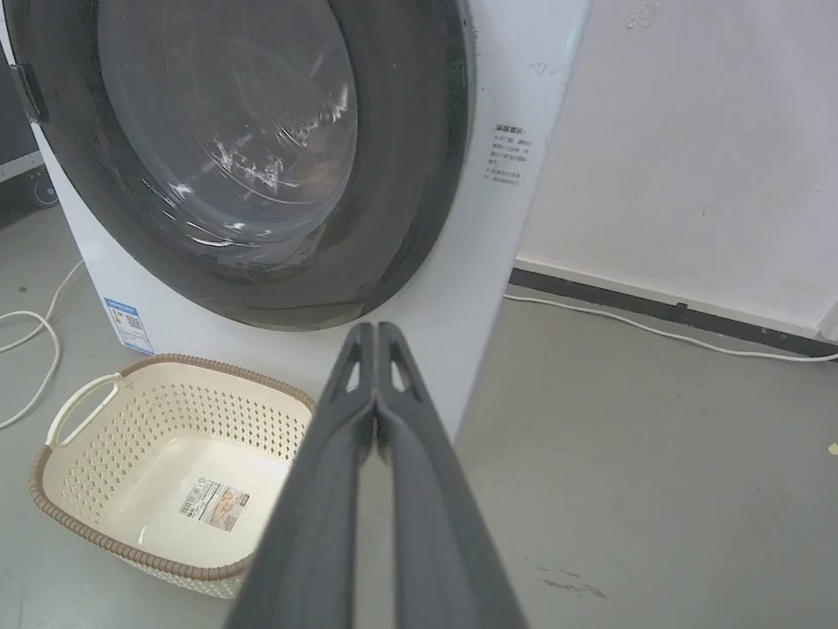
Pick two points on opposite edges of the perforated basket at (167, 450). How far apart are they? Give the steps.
Real span ≈ 25.3 cm
Edge pixels: (122, 559), (206, 361)
Span in the image = √((206 - 122)² + (559 - 361)²) = 215 px
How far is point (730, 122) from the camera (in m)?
0.692
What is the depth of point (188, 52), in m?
0.433
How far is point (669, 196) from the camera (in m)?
0.789
